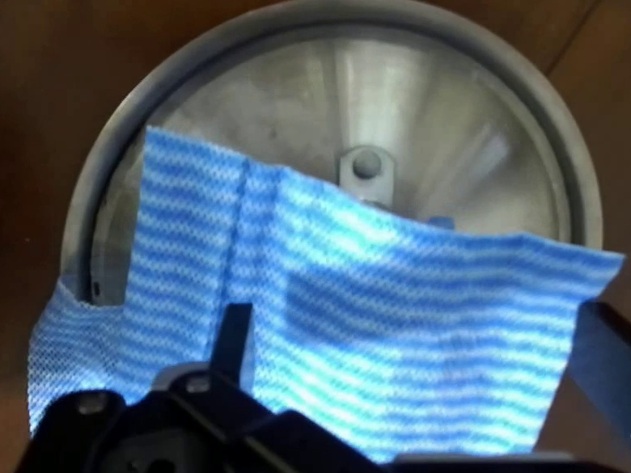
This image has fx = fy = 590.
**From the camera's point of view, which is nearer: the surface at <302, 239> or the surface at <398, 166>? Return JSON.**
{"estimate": "surface at <302, 239>"}

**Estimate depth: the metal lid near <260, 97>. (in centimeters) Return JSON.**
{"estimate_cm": 19.0}

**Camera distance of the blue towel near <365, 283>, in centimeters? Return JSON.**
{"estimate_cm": 17.0}

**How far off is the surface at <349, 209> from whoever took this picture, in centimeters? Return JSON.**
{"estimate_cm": 16.4}

